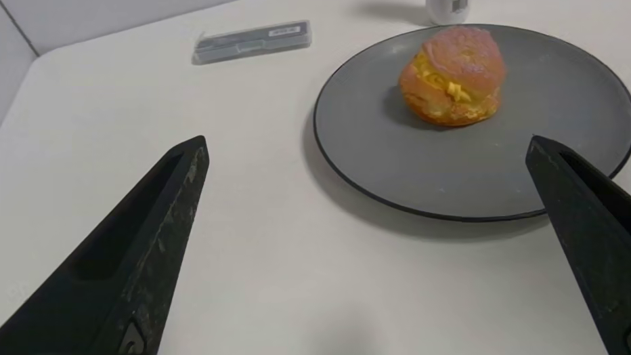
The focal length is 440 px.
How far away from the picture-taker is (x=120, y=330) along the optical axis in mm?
73

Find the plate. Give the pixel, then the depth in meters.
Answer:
(548, 109), 0.317 meters

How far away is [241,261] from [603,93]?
0.281 metres

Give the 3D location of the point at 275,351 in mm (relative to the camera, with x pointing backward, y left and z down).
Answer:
(-243, 21, 94)

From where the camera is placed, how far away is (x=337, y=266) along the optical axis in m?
0.271

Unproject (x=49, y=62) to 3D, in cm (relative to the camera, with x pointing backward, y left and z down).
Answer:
(-53.3, 32.6, -14.1)

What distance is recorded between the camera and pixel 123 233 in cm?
8.7

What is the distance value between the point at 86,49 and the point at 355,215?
1.443 feet

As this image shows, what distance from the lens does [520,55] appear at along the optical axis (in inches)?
14.13

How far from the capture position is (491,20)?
427 mm

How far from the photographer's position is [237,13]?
0.538 metres

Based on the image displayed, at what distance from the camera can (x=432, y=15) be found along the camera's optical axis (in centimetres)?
43.6

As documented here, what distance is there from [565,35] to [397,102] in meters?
0.181

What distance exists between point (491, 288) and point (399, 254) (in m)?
0.055

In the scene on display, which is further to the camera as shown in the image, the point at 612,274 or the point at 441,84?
the point at 441,84

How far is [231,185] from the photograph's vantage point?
13.16 inches

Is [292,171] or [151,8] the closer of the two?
[292,171]
